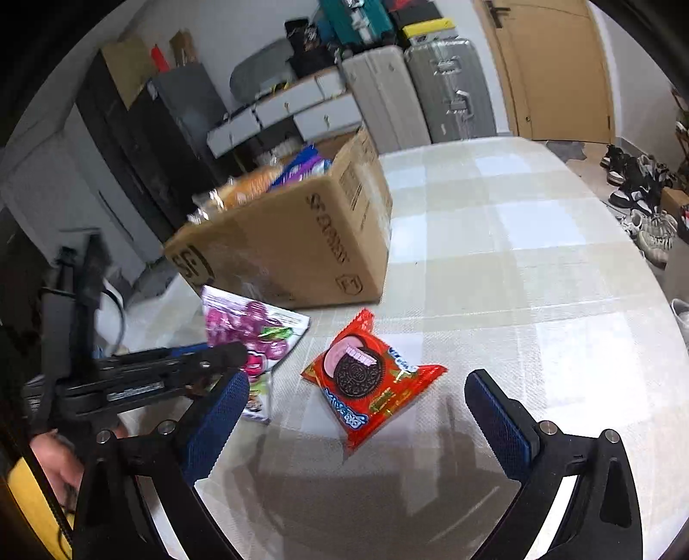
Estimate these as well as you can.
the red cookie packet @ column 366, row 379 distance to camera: 13 centimeters
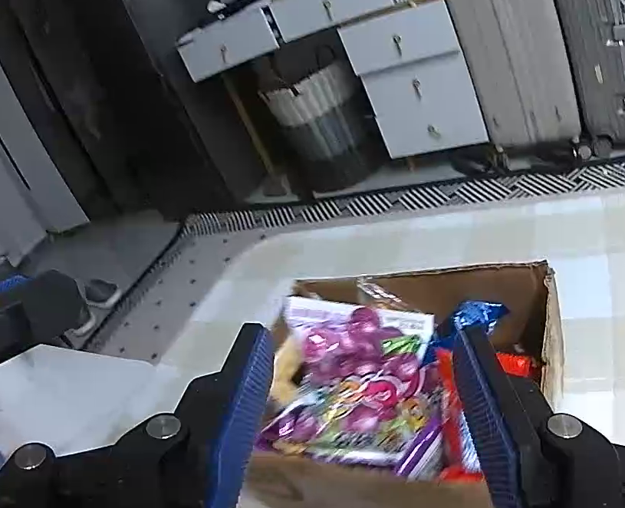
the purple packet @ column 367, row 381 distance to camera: 26 centimeters
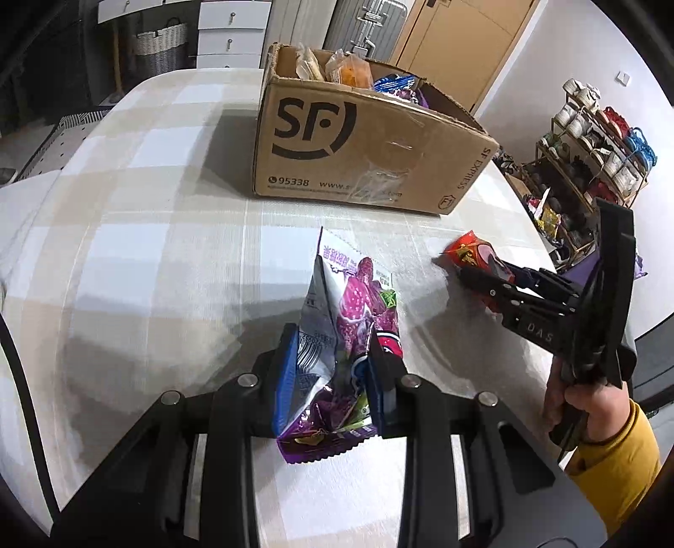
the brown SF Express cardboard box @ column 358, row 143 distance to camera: 18 centimeters
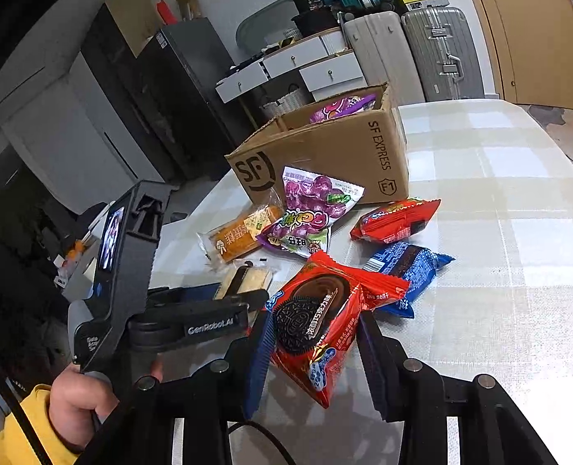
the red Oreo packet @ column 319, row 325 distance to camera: 11 centimeters
